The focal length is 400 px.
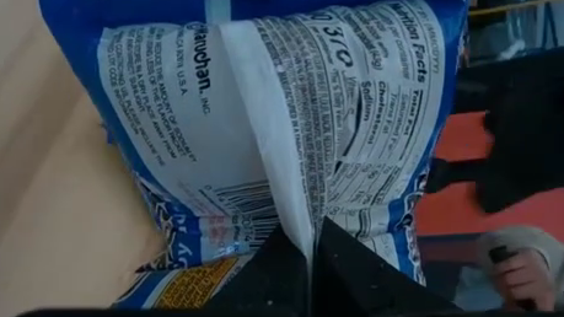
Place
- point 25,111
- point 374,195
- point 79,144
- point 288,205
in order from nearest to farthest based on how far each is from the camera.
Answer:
point 288,205, point 374,195, point 25,111, point 79,144

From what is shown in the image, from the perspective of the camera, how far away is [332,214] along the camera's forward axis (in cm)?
10.3

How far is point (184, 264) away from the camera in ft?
0.351

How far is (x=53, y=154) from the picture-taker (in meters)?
0.266

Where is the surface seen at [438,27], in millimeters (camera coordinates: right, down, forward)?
(38, -32, 97)

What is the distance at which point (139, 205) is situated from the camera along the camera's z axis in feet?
1.088

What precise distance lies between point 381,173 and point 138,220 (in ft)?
0.900

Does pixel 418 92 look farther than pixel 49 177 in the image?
No

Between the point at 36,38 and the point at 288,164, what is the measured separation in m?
0.255

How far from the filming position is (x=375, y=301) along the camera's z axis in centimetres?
6.1

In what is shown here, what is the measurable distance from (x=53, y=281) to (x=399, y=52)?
0.268m

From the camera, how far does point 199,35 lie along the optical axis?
0.085 metres

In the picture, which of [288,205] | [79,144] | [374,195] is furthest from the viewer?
[79,144]

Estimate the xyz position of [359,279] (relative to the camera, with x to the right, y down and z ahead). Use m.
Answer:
(0.013, 0.020, 0.067)

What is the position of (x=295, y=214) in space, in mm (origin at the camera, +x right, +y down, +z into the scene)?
(3, 12, 84)

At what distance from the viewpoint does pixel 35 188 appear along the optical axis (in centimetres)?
25.2

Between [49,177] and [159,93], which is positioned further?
[49,177]

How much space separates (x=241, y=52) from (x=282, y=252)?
0.135 ft

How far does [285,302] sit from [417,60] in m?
0.065

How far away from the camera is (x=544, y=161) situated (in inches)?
7.81

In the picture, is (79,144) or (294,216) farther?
(79,144)

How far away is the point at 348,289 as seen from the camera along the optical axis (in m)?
0.065
